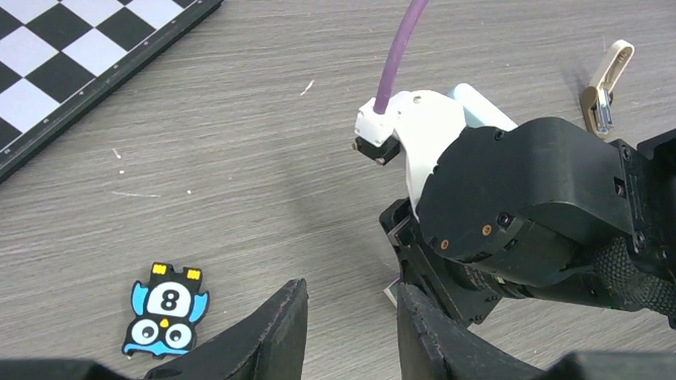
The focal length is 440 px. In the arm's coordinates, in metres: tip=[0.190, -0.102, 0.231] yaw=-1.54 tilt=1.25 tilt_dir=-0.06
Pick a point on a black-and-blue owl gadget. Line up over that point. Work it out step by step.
Black-and-blue owl gadget: at (168, 300)
Spot straight below the gripper: (278, 355)
Error right in the image ≈ -0.085 m
Error up in the image ≈ 0.035 m
Image right, in the arm's axes = (cos(yaw), sin(yaw)) = (cos(-1.54), sin(-1.54)) = (0.031, -1.000)
Image up, in the arm's axes = (-sin(yaw), cos(yaw)) = (1.000, 0.031)
Move = error right × image right + error up × image up = -0.085 × (0.031, -1.000) + 0.035 × (1.000, 0.031) = (0.032, 0.086) m
Goal = tip + move = (0.190, -0.102) + (0.032, 0.086) = (0.222, -0.016) m
Distance to move = √(0.032² + 0.086²) = 0.092 m
Lined up before moving (within 0.02 m)? 0.092 ≥ 0.02, so no
